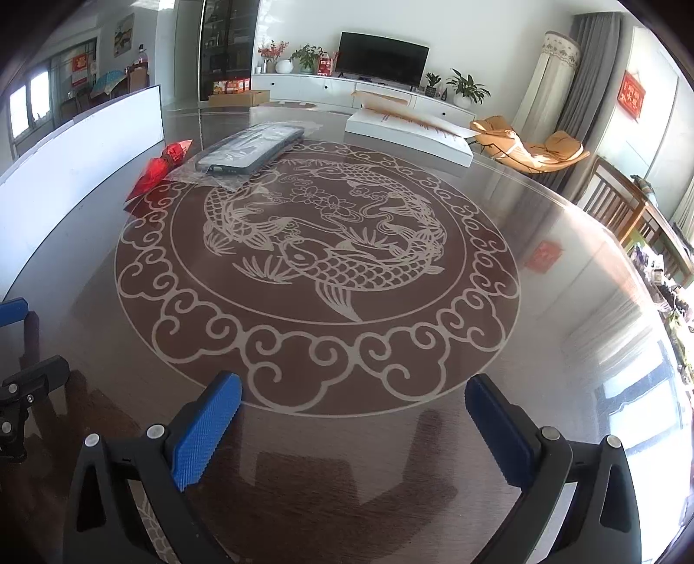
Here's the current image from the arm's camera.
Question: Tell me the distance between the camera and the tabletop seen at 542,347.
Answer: About 156 millimetres

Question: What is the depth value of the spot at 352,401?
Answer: About 118 millimetres

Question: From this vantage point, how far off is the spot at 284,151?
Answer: About 273 millimetres

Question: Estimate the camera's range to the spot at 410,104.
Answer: About 2049 millimetres

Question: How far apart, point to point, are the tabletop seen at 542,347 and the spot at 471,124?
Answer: About 2094 millimetres

